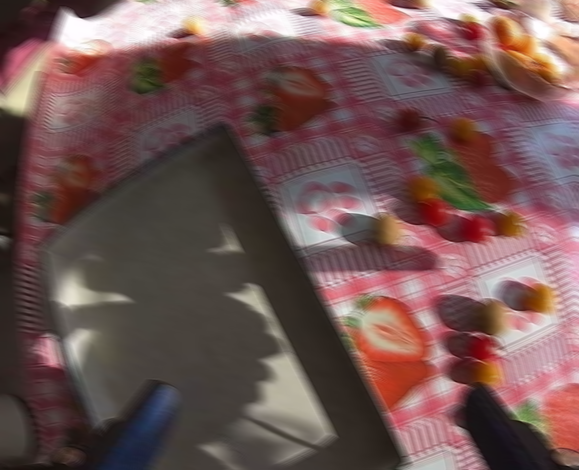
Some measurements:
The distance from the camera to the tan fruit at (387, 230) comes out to 9.6 inches.
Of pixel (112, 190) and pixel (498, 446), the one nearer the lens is pixel (498, 446).
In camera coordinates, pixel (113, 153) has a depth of 13.3 inches.
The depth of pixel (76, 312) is 10.5 inches.
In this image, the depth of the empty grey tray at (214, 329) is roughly 10.0 inches.
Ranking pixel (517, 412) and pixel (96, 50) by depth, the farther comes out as pixel (96, 50).
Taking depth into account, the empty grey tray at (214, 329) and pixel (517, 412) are 10.0 inches apart.
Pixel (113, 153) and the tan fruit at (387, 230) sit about 11.7 inches from each other.
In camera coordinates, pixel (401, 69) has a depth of 12.5 inches.
